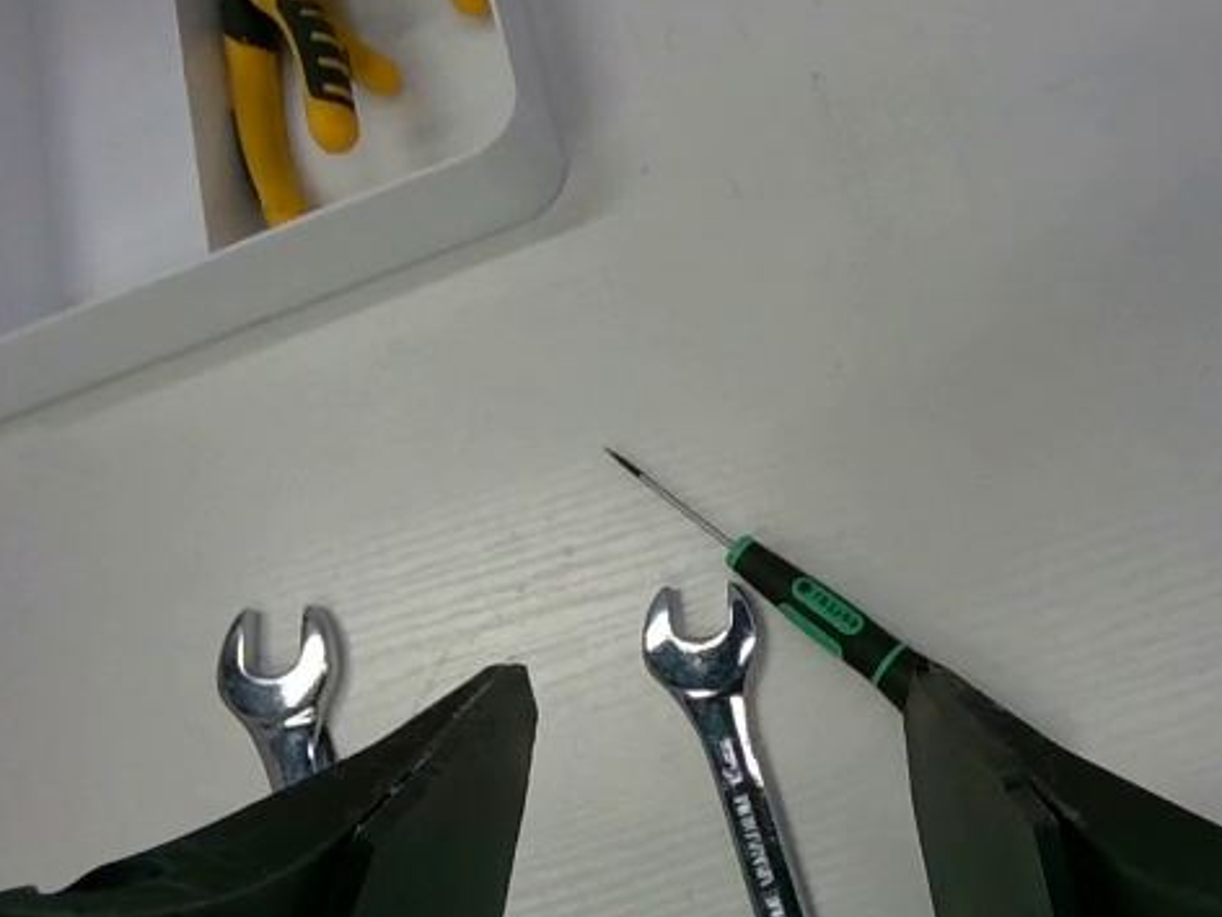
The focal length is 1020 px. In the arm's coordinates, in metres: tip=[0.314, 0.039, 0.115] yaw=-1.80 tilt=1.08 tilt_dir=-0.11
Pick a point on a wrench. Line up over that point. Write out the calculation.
Wrench: at (762, 889)
Where the gripper would land: (828, 721)
Error right in the image ≈ -0.017 m
Error up in the image ≈ -0.040 m
Image right, in the arm's axes = (cos(yaw), sin(yaw)) = (cos(-1.80), sin(-1.80)) = (-0.227, -0.974)
Image up, in the arm's axes = (-sin(yaw), cos(yaw)) = (0.974, -0.227)
Move = error right × image right + error up × image up = -0.017 × (-0.227, -0.974) + (-0.040) × (0.974, -0.227) = (-0.035, 0.026) m
Goal = tip + move = (0.314, 0.039) + (-0.035, 0.026) = (0.279, 0.065) m
Distance to move = √((-0.035)² + 0.026²) = 0.044 m
Lined up before the move (within 0.02 m)? 0.044 ≥ 0.02, so no
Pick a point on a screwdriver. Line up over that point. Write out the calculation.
Screwdriver: at (801, 607)
Where the gripper would land: (828, 721)
Error right in the image ≈ -0.004 m
Error up in the image ≈ 0.028 m
Image right, in the arm's axes = (cos(yaw), sin(yaw)) = (cos(-1.80), sin(-1.80)) = (-0.227, -0.974)
Image up, in the arm's axes = (-sin(yaw), cos(yaw)) = (0.974, -0.227)
Move = error right × image right + error up × image up = -0.004 × (-0.227, -0.974) + 0.028 × (0.974, -0.227) = (0.028, -0.002) m
Goal = tip + move = (0.314, 0.039) + (0.028, -0.002) = (0.342, 0.037) m
Distance to move = √(0.028² + (-0.002)²) = 0.028 m
Lined up before the move (within 0.02 m)? 0.028 ≥ 0.02, so no
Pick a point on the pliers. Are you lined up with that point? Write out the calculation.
Pliers: at (262, 117)
Where the gripper would land: (828, 721)
Error right in the image ≈ -0.171 m
Error up in the image ≈ 0.191 m
Image right, in the arm's axes = (cos(yaw), sin(yaw)) = (cos(-1.80), sin(-1.80)) = (-0.227, -0.974)
Image up, in the arm's axes = (-sin(yaw), cos(yaw)) = (0.974, -0.227)
Move = error right × image right + error up × image up = -0.171 × (-0.227, -0.974) + 0.191 × (0.974, -0.227) = (0.225, 0.123) m
Goal = tip + move = (0.314, 0.039) + (0.225, 0.123) = (0.539, 0.162) m
Distance to move = √(0.225² + 0.123²) = 0.256 m
Lined up (within 0.02 m)? 0.256 ≥ 0.02, so no
